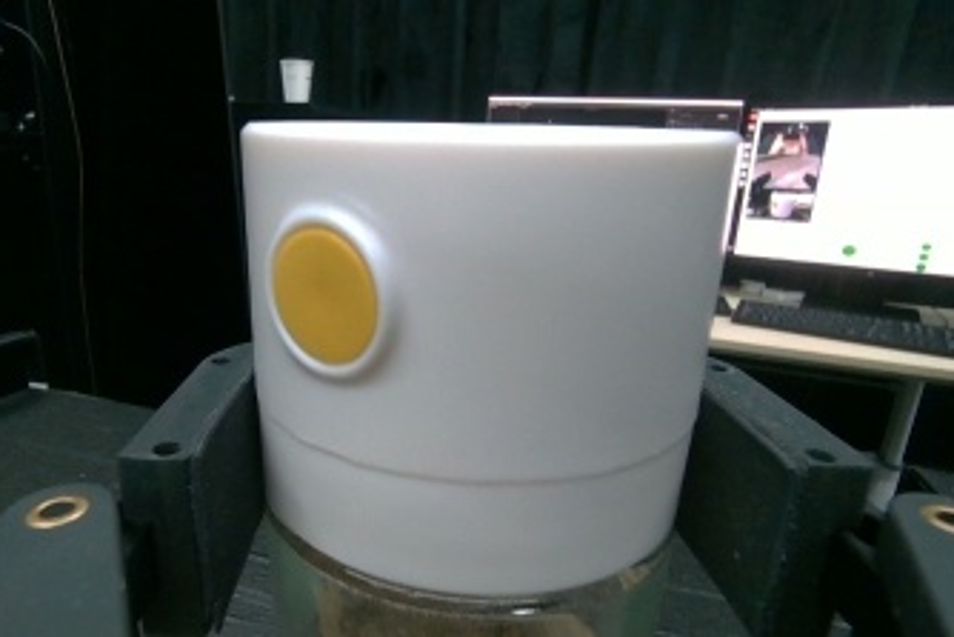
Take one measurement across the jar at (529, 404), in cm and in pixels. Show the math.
True size ≈ 5.1 cm
Edges: (261, 404), (695, 404)
Apparent size = 695 − 261 = 434 px
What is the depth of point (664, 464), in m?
0.072
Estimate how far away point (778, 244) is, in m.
1.671
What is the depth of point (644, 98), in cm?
177.0
